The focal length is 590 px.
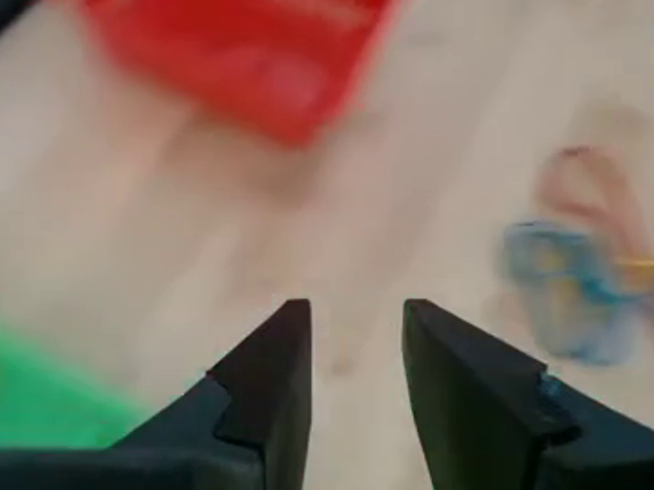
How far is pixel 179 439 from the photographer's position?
59 millimetres

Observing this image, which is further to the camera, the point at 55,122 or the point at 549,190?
the point at 549,190

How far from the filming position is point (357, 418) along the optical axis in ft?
0.912

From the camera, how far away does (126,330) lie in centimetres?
27.2

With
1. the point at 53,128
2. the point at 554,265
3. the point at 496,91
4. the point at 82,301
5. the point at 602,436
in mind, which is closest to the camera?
the point at 602,436

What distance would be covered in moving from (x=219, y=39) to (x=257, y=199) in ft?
0.336

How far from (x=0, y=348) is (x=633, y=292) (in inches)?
12.27

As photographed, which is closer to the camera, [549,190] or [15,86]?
[15,86]

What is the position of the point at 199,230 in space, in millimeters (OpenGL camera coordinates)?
(-65, 7, -296)

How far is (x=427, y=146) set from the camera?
340mm

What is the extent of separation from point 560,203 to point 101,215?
25.2cm

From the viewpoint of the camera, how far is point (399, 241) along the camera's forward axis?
0.315 meters

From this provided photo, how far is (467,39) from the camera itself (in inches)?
14.79

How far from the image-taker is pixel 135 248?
0.286 meters

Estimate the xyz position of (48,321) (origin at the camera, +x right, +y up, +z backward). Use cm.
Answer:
(-12.8, -3.5, -26.6)

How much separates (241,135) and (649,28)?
298mm

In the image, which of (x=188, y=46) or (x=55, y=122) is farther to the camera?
(x=188, y=46)

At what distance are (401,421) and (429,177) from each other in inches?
5.25

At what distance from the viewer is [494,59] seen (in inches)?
14.70

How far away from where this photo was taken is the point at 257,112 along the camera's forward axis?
0.971 ft

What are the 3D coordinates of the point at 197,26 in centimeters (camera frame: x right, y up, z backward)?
(-7.5, 12.7, -33.7)

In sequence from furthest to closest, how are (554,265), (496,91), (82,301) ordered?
1. (496,91)
2. (554,265)
3. (82,301)

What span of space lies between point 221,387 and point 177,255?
0.745ft
